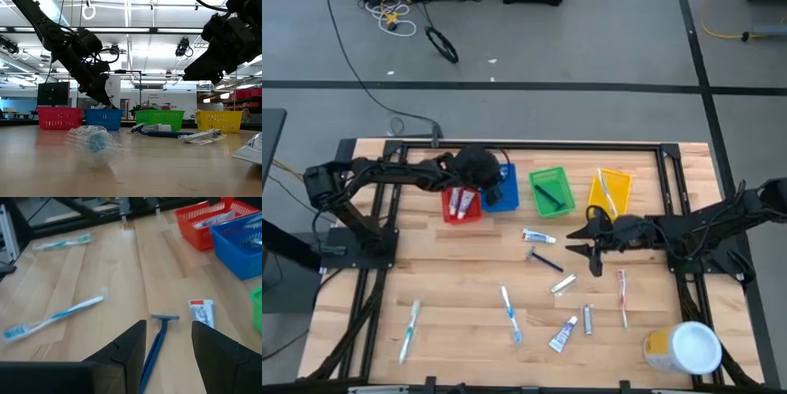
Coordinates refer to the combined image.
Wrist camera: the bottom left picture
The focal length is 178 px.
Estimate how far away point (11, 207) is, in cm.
48.9
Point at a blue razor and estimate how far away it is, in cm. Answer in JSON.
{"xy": [156, 340], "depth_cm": 24.1}
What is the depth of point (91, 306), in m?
0.309
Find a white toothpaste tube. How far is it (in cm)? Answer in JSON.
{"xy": [202, 312], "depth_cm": 25.2}
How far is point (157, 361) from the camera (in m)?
0.224
